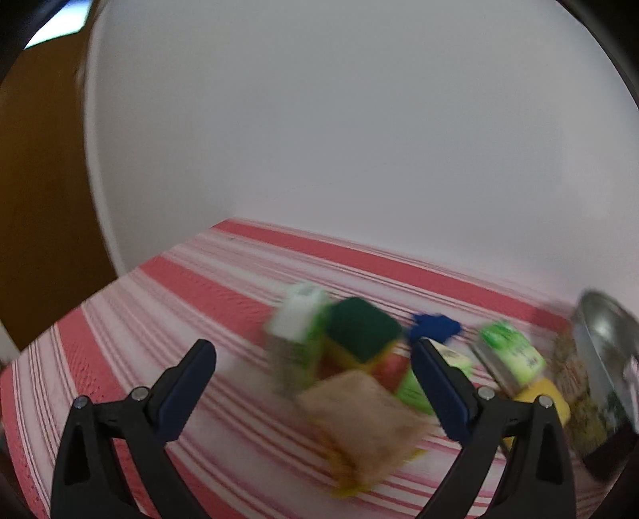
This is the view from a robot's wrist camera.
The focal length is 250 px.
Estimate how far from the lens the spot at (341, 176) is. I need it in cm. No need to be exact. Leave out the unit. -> 37
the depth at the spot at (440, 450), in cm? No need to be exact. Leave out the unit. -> 14
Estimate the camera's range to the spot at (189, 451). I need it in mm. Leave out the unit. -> 136
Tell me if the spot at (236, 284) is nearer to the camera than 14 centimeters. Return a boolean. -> False
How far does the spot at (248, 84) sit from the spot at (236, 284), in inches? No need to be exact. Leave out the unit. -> 15
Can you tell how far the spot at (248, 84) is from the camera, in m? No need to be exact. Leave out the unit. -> 0.35
